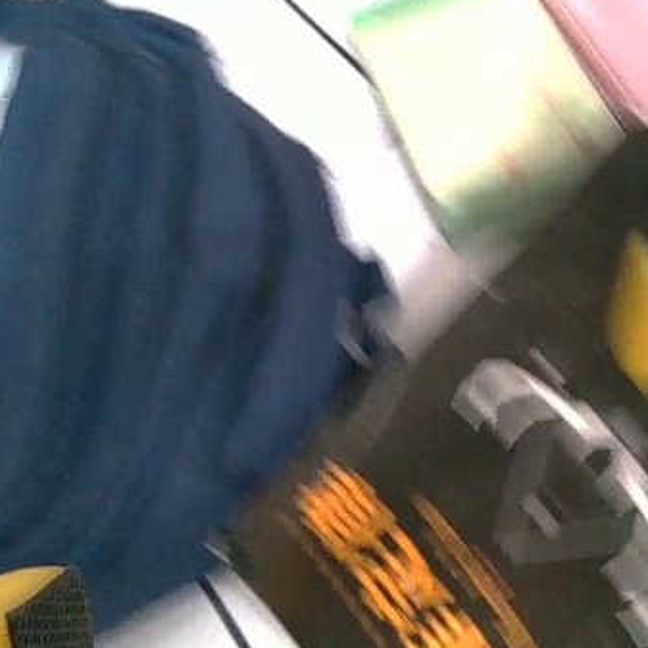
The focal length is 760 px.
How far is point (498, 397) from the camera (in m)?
0.24
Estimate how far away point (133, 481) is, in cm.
27.3
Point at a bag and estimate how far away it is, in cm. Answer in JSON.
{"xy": [62, 279], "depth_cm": 27.2}
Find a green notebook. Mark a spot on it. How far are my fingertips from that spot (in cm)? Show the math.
Where the fingertips would meet: pixel (384, 610), depth ≈ 9.4 cm
Green notebook: pixel (502, 125), depth ≈ 34.3 cm
Ahead = object depth - fingertip depth = 34.3 - 9.4 = 24.9 cm
Right of the fingertips ≈ 5.7 cm
Down from the fingertips ≈ -12.8 cm
Straight-line distance = √(ahead² + right² + down²) = √(24.9² + 5.7² + (-12.8)²) = 28.6 cm
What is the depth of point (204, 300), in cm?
27.2
